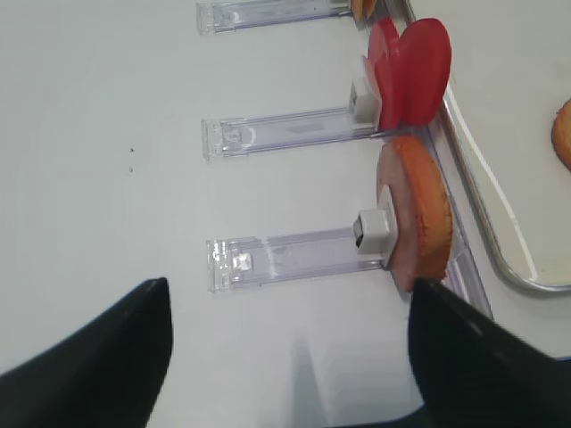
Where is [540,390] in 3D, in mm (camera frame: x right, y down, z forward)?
(39, 30, 68)

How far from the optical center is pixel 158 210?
13.58 inches

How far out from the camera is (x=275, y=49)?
1.379ft

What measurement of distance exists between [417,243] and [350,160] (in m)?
0.137

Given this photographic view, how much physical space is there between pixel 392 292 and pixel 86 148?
27.6 cm

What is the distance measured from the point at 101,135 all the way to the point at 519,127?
0.353m

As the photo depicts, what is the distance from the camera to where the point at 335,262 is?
1.039 ft

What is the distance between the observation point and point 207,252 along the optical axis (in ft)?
1.070

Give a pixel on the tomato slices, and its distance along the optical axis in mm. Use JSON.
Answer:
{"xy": [410, 72], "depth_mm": 316}

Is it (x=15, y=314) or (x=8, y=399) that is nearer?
(x=8, y=399)

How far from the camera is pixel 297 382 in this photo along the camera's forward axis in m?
0.282

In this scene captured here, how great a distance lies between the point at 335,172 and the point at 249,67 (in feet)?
0.456

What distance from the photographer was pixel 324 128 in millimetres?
374

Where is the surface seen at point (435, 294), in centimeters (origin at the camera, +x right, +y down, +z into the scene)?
(3.6, 2.4, 10.6)

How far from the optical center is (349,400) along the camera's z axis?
0.905 ft

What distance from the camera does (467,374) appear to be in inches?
3.44

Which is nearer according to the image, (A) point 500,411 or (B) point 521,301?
(A) point 500,411

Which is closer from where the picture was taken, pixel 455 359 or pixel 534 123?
pixel 455 359
